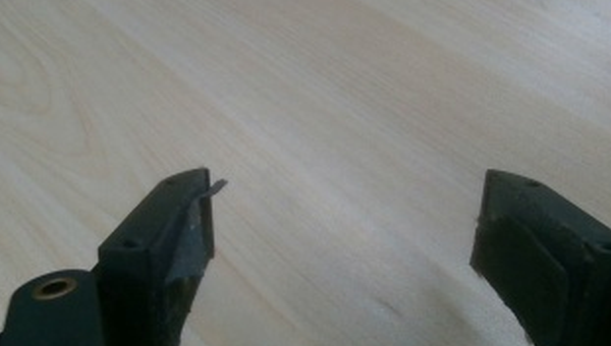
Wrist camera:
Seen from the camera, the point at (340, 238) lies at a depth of 137 millimeters.
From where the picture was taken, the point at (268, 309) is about 129 millimeters away.
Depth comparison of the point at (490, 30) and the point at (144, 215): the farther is the point at (490, 30).
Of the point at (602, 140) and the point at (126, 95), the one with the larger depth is the point at (126, 95).
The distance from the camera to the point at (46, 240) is 145 millimeters.
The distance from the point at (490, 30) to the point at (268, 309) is 141 millimeters.
